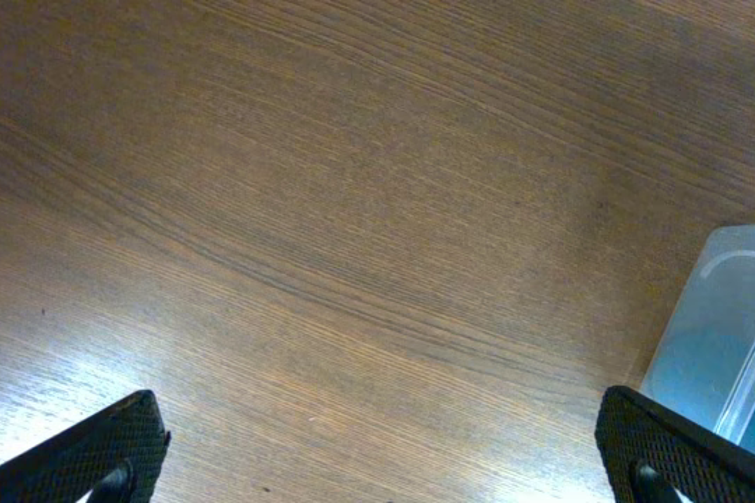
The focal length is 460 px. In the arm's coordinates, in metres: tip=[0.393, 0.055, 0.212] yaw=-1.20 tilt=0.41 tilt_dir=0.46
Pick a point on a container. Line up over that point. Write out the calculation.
Container: at (740, 370)
Where the gripper would land: (396, 286)
Gap right in the image ~ 0.161 m
Gap up in the image ~ -0.025 m
Image right, in the arm's axes = (cos(yaw), sin(yaw)) = (cos(-1.20), sin(-1.20)) = (0.362, -0.932)
Image up, in the arm's axes = (-sin(yaw), cos(yaw)) = (0.932, 0.362)
Move = gap right * image right + gap up * image up = 0.161 * (0.362, -0.932) + (-0.025) * (0.932, 0.362) = (0.035, -0.159) m
New position = tip + move = (0.393, 0.055) + (0.035, -0.159) = (0.428, -0.104) m
Distance to move = sqrt(0.035**2 + (-0.159)**2) = 0.163 m
Lined up already (within 0.02 m)? 0.163 >= 0.02, so no
